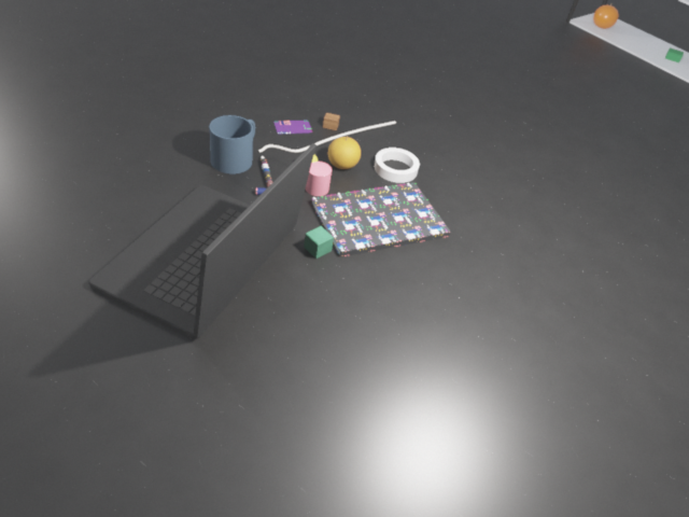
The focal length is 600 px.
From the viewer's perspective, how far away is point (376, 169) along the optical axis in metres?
1.371

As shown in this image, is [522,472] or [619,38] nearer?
[522,472]

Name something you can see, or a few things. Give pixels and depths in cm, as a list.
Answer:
- cylinder (319, 179): 125.1 cm
- card (293, 126): 146.1 cm

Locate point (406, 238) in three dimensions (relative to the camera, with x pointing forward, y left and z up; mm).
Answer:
(1200, -124, 40)

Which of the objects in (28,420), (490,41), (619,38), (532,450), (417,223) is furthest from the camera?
(619,38)

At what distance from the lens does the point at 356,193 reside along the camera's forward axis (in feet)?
4.211

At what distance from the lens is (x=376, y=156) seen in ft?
4.511

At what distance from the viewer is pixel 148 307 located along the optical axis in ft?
3.265

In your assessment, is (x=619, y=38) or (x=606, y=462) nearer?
(x=606, y=462)

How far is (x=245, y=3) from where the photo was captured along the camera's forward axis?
6.363ft

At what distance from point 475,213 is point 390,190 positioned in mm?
194

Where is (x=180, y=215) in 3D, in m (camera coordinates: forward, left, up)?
(1.164, 0.320, 0.083)

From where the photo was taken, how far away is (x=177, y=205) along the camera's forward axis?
1.185 m

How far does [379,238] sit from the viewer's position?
3.903ft

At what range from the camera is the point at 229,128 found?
4.328 ft

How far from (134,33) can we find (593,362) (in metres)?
1.468

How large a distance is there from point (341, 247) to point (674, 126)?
1168 mm

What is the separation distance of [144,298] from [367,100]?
2.840ft
